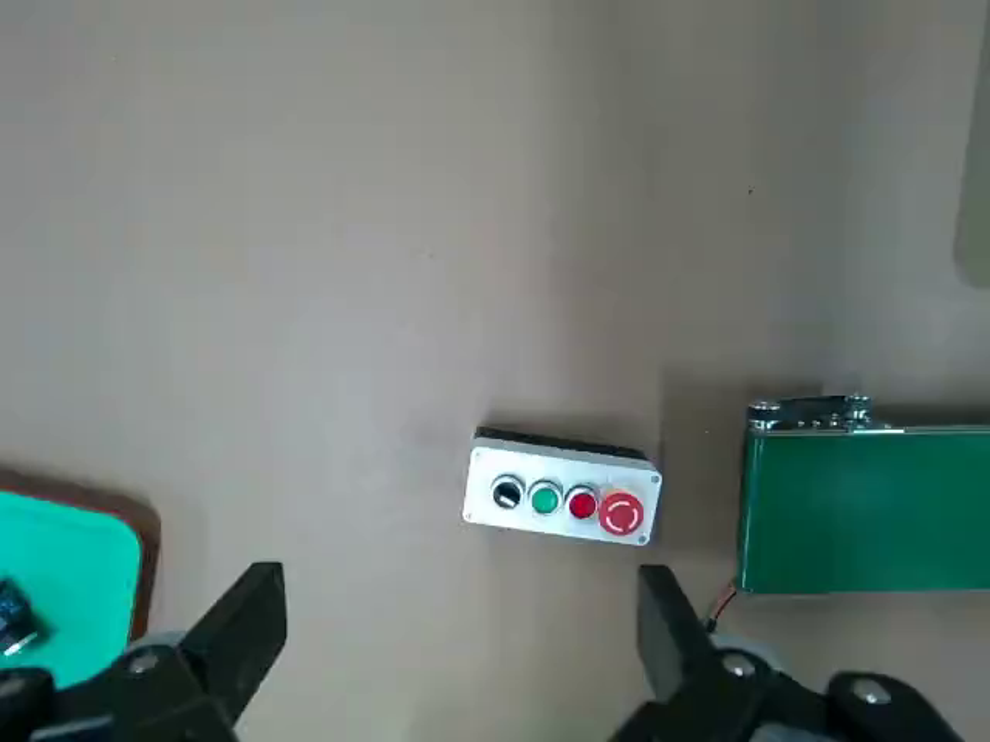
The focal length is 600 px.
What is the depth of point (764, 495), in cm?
53.5
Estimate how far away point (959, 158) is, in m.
0.546
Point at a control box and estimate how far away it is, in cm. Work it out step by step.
Position in the image: (531, 483)
Endpoints: (469, 473), (657, 501)
Apparent size = sqrt((657 - 469)^2 + (501 - 473)^2) = 190 px
Physical size: about 16.9 cm
Depth = focal length * physical size / apparent size = 600 * 16.9 / 190 = 53.4 cm
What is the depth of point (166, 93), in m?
0.531
